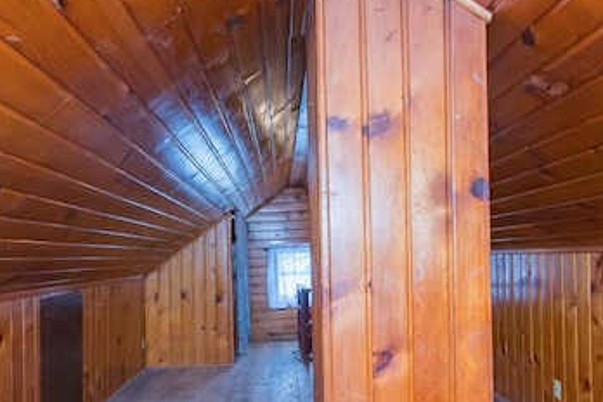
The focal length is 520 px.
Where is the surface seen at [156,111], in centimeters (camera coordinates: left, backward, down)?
(50, -178, -30)

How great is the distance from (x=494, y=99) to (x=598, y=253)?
134 centimetres

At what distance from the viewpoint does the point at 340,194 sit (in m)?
1.44

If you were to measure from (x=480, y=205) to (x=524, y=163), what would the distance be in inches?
31.5

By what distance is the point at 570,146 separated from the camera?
183 cm

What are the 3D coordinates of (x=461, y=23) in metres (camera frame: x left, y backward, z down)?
(-0.42, -1.49, -0.47)

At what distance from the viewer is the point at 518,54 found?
158 centimetres

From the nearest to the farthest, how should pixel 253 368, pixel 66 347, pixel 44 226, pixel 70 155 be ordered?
pixel 70 155, pixel 44 226, pixel 66 347, pixel 253 368

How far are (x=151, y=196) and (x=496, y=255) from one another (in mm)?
2519

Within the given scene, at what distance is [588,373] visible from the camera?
275cm

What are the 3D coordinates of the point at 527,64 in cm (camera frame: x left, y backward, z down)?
(-64, -159, -38)

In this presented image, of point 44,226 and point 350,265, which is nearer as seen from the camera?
point 350,265

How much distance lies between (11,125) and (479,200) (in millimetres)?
1212

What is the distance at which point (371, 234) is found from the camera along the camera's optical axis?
1.43 m

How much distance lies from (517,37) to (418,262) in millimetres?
671

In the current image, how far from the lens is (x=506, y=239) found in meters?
3.34

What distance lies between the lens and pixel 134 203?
2599 millimetres

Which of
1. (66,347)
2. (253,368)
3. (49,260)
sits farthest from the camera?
(253,368)

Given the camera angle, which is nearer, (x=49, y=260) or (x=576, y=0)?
(x=576, y=0)

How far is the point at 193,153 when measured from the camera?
253 centimetres

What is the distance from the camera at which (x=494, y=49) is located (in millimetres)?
1629

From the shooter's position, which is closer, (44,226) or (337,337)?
(337,337)

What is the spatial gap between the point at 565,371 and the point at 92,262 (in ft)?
9.38
